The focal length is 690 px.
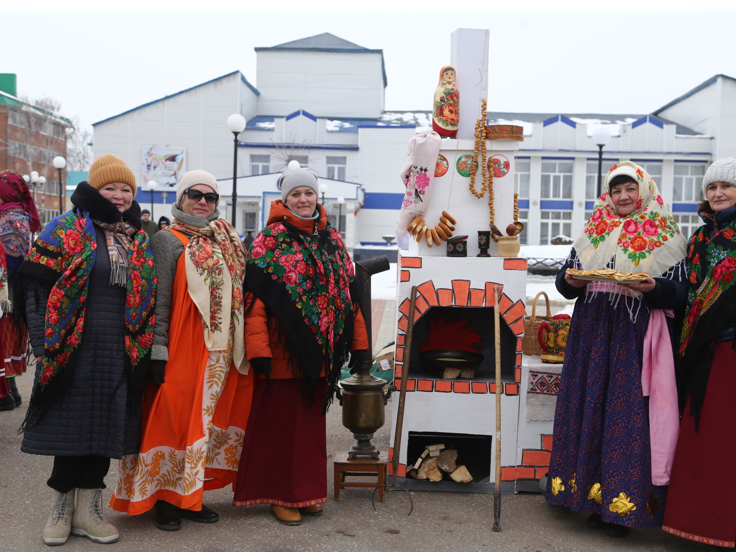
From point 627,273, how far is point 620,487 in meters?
1.05

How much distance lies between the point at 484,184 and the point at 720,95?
3403 centimetres

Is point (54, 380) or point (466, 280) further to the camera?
point (466, 280)

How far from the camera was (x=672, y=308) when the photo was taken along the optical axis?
3.43m

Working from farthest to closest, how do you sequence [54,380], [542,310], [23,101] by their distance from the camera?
[23,101], [542,310], [54,380]

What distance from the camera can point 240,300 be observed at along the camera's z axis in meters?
3.55

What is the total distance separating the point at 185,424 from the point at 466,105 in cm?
272

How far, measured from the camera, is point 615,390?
3.45m

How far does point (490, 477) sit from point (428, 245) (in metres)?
1.50

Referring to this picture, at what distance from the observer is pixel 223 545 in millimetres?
3240

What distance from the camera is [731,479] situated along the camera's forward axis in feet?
10.4

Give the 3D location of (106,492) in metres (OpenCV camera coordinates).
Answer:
(-1.51, 1.25, 4.00)

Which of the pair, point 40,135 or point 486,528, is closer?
point 486,528

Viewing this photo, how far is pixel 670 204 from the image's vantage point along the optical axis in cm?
3268

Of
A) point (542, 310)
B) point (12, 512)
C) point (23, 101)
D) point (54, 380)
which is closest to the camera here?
point (54, 380)

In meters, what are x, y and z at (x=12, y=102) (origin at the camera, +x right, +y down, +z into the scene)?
(-20.12, -9.82, 39.27)

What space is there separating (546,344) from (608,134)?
10078 millimetres

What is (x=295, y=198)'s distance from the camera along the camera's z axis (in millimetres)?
3612

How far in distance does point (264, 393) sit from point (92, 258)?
1078mm

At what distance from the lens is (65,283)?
3.05m

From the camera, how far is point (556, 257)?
75.4ft

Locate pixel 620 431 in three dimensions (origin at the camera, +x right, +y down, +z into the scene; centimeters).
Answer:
(126, 77, 340)

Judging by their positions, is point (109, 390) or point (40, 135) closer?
point (109, 390)
